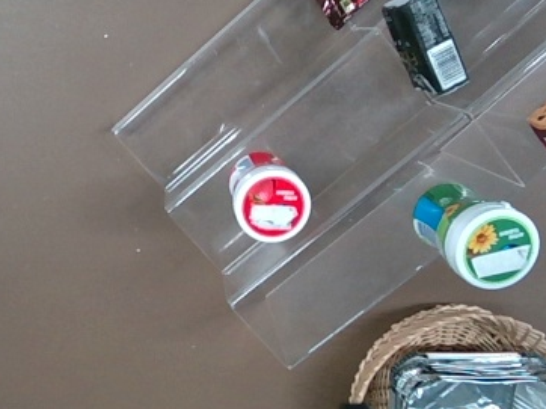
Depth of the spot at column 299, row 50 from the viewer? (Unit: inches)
Its depth is about 21.7 inches.
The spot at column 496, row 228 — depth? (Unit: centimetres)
The spot at column 496, row 228 sits about 36.9 centimetres away.
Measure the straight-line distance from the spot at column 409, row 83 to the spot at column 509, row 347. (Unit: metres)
It's about 0.286 metres.
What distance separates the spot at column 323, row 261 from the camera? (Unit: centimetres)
I'd estimate 55.6 centimetres.
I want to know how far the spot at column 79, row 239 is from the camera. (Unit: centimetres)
It's 56.8 centimetres away.
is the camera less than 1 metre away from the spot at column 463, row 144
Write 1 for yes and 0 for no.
1
